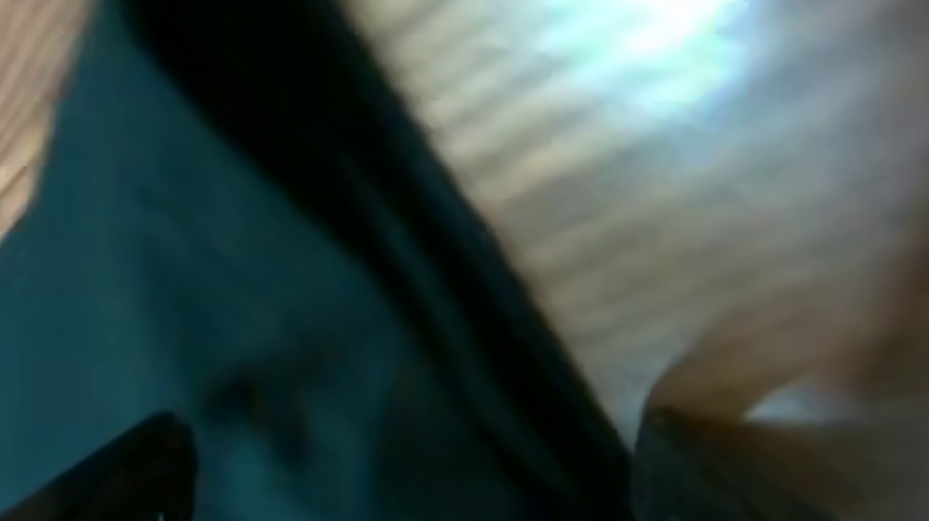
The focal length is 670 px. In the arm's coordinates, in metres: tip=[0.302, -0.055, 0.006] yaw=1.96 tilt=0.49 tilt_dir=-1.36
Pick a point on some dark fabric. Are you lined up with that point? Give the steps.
Dark fabric: pixel (245, 277)
Where the gripper would land: (451, 399)
Gap right in the picture ≈ -0.040 m
Gap up in the picture ≈ 0.012 m
Picture right, in the arm's axes = (cos(yaw), sin(yaw)) = (cos(1.96), sin(1.96)) = (-0.379, 0.925)
Picture up, in the arm's axes = (-sin(yaw), cos(yaw)) = (-0.925, -0.379)
Move = gap right · picture right + gap up · picture up = -0.040 · (-0.379, 0.925) + 0.012 · (-0.925, -0.379) = (0.004, -0.042) m
Goal = tip + move = (0.302, -0.055) + (0.004, -0.042) = (0.306, -0.097) m
Distance to move = √(0.004² + (-0.042)²) = 0.042 m
Lined up (within 0.02 m)? 0.042 ≥ 0.02, so no
